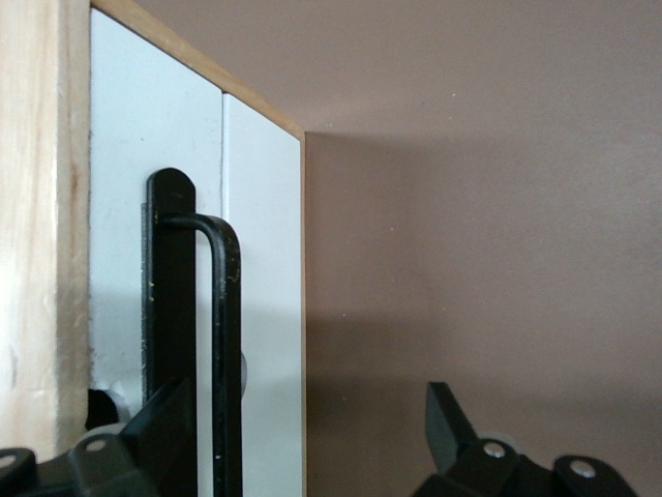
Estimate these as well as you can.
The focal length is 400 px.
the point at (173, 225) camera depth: 17.1 cm.
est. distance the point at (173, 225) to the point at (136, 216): 1.5 cm.
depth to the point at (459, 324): 28.8 cm.
